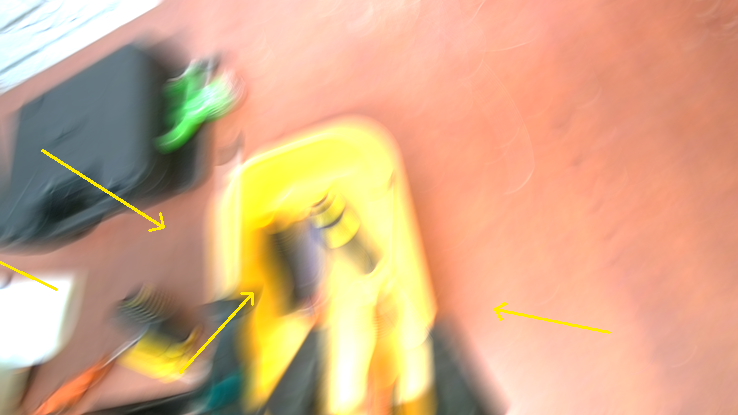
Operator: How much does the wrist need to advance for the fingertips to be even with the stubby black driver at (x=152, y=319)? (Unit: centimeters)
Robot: ~15 centimeters
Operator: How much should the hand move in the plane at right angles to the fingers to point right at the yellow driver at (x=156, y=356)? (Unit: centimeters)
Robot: 23 centimeters to the left and 21 centimeters down
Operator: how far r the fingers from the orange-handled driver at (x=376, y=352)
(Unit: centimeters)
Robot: ~17 centimeters
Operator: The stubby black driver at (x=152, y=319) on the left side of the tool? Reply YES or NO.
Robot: YES
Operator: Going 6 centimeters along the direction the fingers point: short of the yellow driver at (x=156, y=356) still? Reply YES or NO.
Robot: YES
